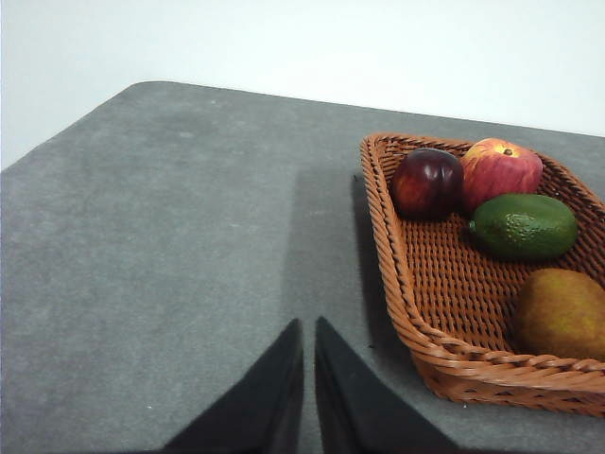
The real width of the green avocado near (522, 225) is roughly 5.3 cm.
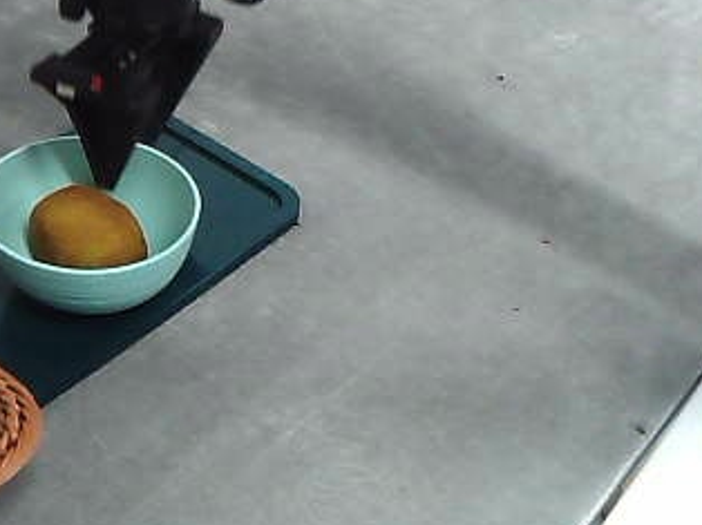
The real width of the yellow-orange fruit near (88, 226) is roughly 6.1 cm.
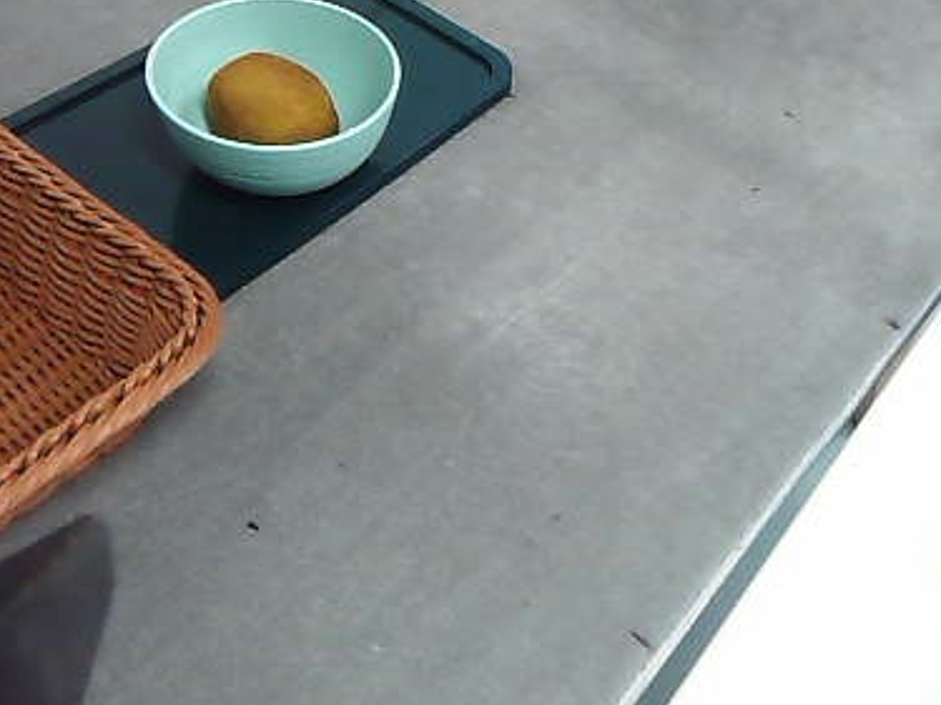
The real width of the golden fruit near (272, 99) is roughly 6.1 cm.
